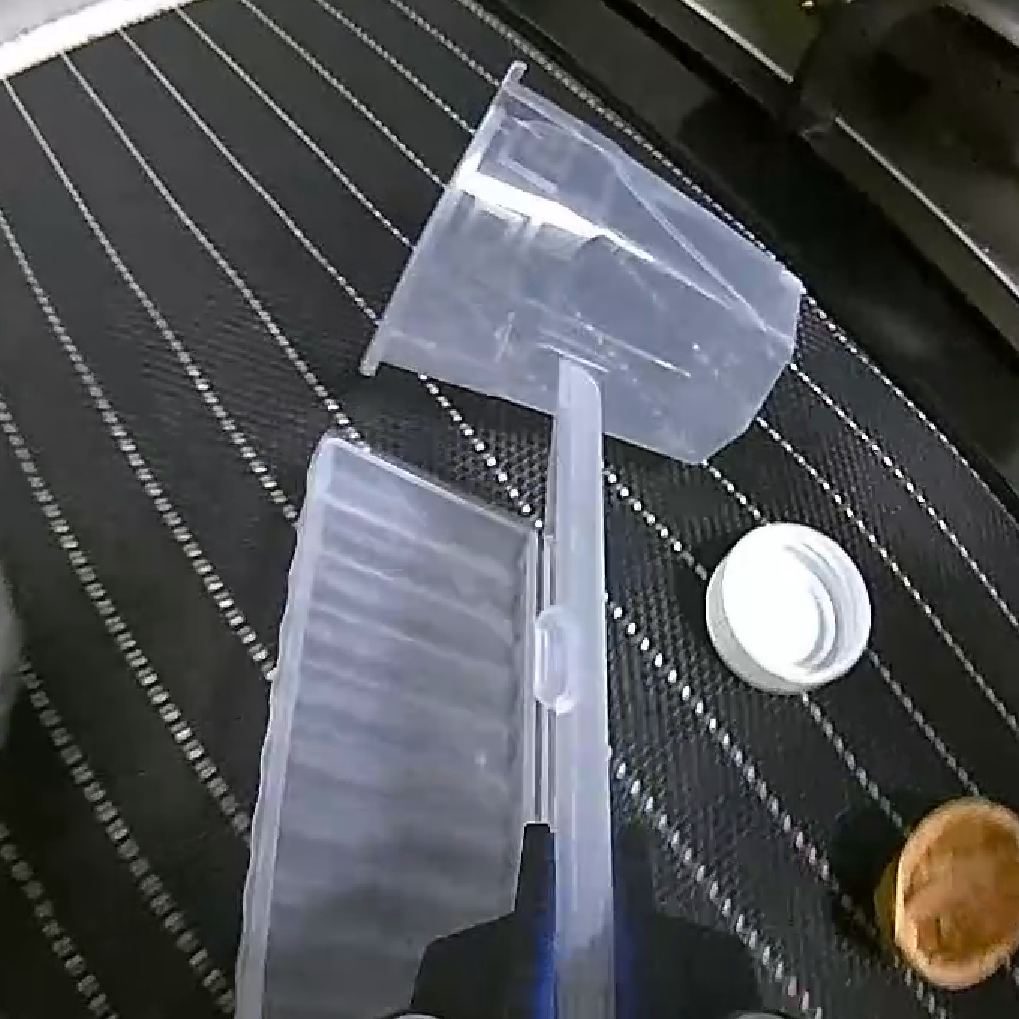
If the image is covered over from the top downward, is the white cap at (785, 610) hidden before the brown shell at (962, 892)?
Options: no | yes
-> yes
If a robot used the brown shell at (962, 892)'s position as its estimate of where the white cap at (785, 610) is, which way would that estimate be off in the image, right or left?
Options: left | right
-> right
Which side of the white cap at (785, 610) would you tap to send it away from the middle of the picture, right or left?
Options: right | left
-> left
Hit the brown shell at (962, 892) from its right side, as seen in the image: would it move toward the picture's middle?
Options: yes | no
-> yes
